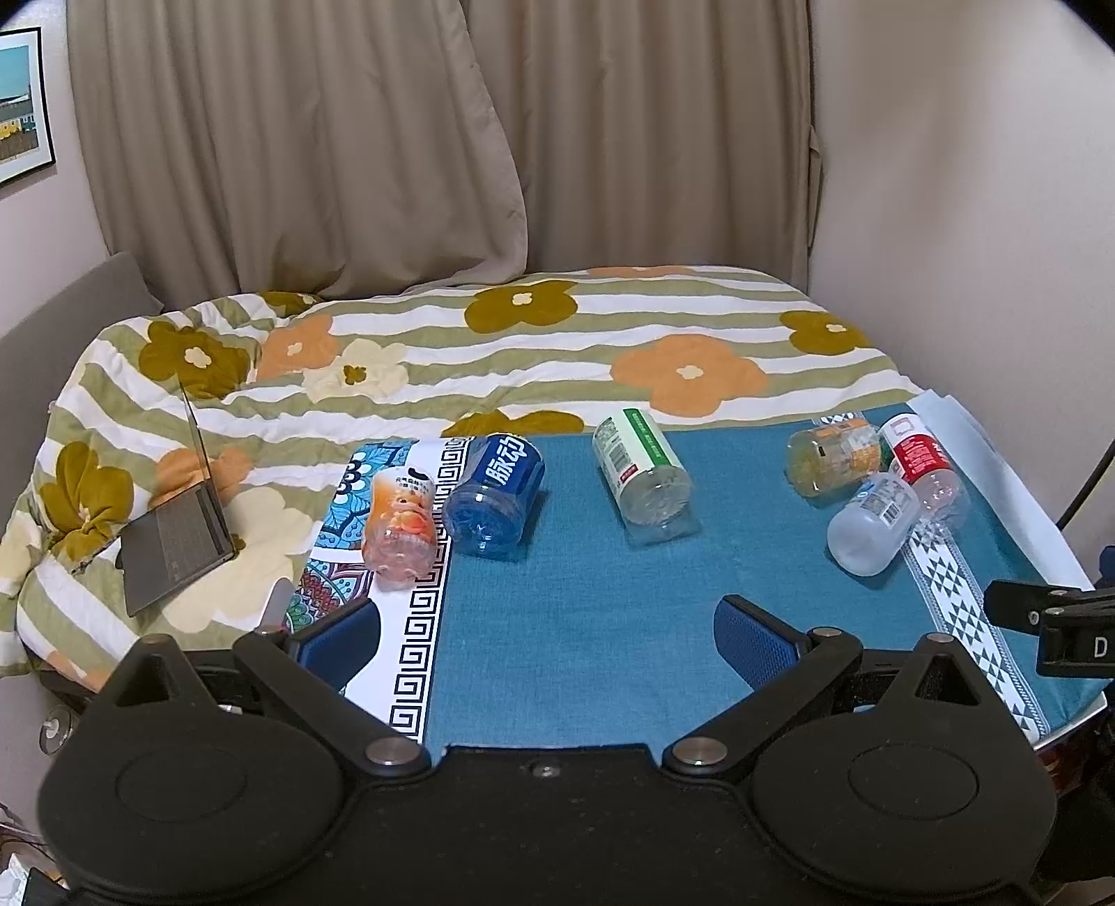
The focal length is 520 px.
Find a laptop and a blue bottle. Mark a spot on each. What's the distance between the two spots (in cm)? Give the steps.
Laptop: at (175, 542), depth ≈ 68.8 cm
Blue bottle: at (486, 511), depth ≈ 38.5 cm
Difference across the image ≈ 56.1 cm
Depth difference = 68.8 - 38.5 = 30.3 cm
Distance = sqrt(difference across the image^2 + depth difference^2) = sqrt(56.1^2 + 30.3^2) = 63.8 cm
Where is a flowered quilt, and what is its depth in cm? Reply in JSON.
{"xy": [288, 378], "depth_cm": 105.5}
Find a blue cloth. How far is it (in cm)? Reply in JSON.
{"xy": [582, 643], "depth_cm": 34.8}
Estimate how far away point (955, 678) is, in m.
0.073
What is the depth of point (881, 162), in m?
0.869
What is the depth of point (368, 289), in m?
1.435
